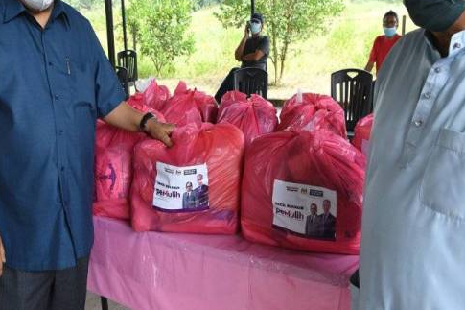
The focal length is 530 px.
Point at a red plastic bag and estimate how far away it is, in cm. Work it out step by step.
Location: (303, 192)
Edge pixels: (246, 154), (360, 229)
Apparent size = √((360 − 246)² + (229 − 154)²) = 136 px
Physical size ≈ 36.5 cm
Depth = focal length × physical size ÷ apparent size = 530 × 36.5 ÷ 136 = 142.2 cm
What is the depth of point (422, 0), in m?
1.007
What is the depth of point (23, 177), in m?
1.445
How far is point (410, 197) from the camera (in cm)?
97.1
